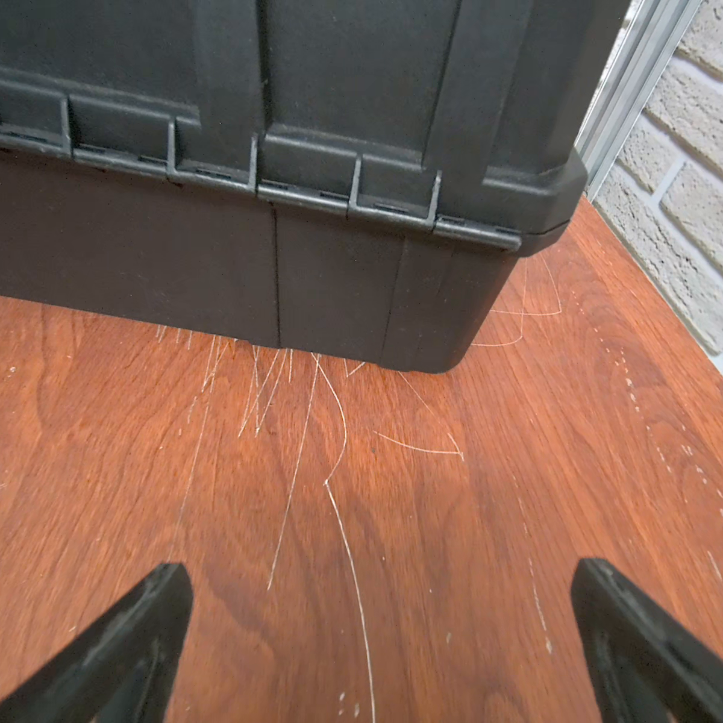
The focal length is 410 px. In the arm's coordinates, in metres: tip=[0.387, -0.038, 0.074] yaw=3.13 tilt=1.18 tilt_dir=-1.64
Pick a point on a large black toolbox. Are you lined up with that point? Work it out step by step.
Large black toolbox: pixel (349, 139)
Spot straight below the gripper: (365, 640)
Gap right in the picture ≈ -0.021 m
Gap up in the picture ≈ 0.108 m
Picture right, in the arm's axes = (cos(yaw), sin(yaw)) = (cos(3.13), sin(3.13)) = (-1.000, 0.012)
Picture up, in the arm's axes = (-sin(yaw), cos(yaw)) = (-0.012, -1.000)
Move = gap right × picture right + gap up × picture up = -0.021 × (-1.000, 0.012) + 0.108 × (-0.012, -1.000) = (0.020, -0.108) m
New position = tip + move = (0.387, -0.038) + (0.020, -0.108) = (0.407, -0.146) m
Length of the move = √(0.020² + (-0.108)²) = 0.110 m
Lined up (within 0.02 m)? 0.110 ≥ 0.02, so no
